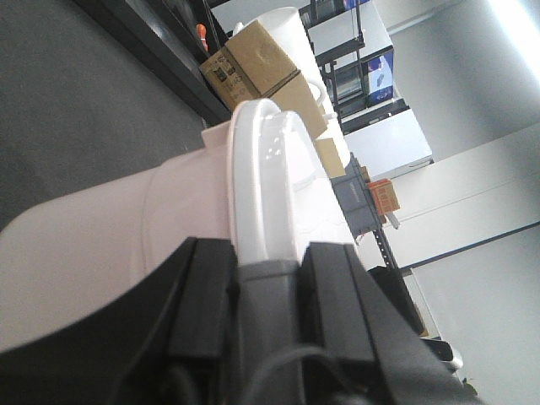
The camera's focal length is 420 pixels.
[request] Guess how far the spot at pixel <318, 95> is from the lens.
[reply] 164.3 cm
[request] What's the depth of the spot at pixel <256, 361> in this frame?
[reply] 9.6 cm
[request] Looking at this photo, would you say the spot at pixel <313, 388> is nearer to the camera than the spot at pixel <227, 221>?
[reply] Yes
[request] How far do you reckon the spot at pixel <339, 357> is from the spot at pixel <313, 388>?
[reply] 1.4 cm
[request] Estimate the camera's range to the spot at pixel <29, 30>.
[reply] 58.0 cm
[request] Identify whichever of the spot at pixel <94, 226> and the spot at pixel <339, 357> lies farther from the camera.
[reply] The spot at pixel <94, 226>
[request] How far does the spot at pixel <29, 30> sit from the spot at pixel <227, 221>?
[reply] 58.2 cm
